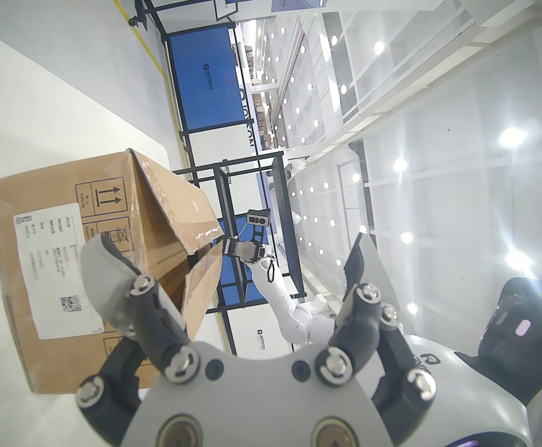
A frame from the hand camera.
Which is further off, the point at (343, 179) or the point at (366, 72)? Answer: the point at (343, 179)
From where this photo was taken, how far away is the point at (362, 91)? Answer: approximately 4.47 metres
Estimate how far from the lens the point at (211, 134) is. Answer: approximately 2.95 metres
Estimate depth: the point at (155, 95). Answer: approximately 2.27 metres
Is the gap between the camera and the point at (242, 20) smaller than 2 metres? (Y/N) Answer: N
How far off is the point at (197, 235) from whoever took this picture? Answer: approximately 0.25 metres
